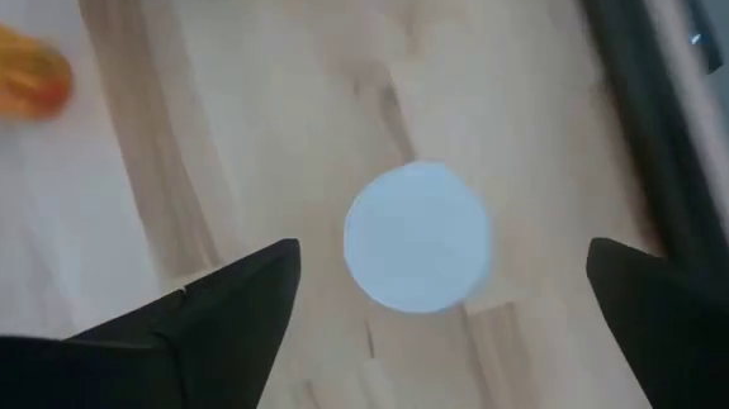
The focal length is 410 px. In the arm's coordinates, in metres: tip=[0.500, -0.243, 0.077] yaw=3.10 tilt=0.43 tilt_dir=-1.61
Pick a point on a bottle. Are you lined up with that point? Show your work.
Bottle: at (33, 67)
Going straight down, the gripper lands at: (445, 252)
Offset right in the image ≈ -0.173 m
Offset up in the image ≈ 0.073 m
Image right, in the arm's axes = (cos(yaw), sin(yaw)) = (cos(3.10), sin(3.10)) = (-0.999, 0.042)
Image up, in the arm's axes = (-sin(yaw), cos(yaw)) = (-0.042, -0.999)
Move = offset right * image right + offset up * image up = -0.173 * (-0.999, 0.042) + 0.073 * (-0.042, -0.999) = (0.170, -0.080) m
Goal = tip + move = (0.500, -0.243) + (0.170, -0.080) = (0.670, -0.323) m
Distance to move = sqrt(0.170^2 + (-0.080)^2) = 0.188 m
Lined up (within 0.02 m)? 0.188 >= 0.02, so no
